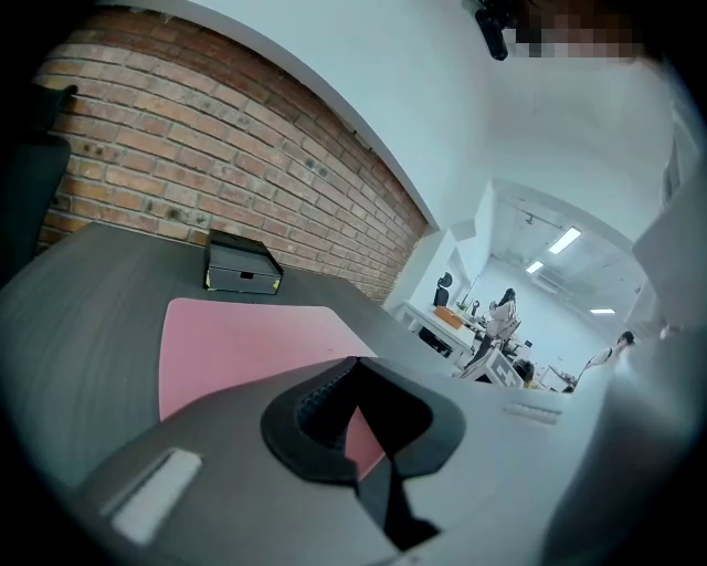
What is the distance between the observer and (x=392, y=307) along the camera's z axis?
4.822 feet

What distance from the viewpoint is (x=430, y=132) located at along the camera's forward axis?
69.6cm

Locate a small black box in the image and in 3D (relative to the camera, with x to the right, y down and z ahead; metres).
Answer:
(241, 265), at (-0.298, -0.035, 0.384)

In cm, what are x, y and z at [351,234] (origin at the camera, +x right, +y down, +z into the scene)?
(-2.0, -24.4, 89.4)

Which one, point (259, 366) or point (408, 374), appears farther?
point (259, 366)

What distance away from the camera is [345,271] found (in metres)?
1.000

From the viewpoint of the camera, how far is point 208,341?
214mm

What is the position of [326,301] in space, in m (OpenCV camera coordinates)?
(-0.108, 0.082, 0.607)

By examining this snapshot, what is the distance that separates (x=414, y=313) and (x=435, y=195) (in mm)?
876

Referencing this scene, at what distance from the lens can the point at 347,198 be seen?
2.501 ft

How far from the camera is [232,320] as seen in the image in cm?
28.8

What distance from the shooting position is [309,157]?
1.829 feet

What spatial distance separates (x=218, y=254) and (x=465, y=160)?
1698mm

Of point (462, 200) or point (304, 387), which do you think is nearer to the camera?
point (304, 387)

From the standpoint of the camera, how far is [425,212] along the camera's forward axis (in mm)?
1112

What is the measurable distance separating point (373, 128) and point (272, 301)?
2.357 feet

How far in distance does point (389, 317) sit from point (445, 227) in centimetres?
100.8

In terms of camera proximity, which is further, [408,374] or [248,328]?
[248,328]
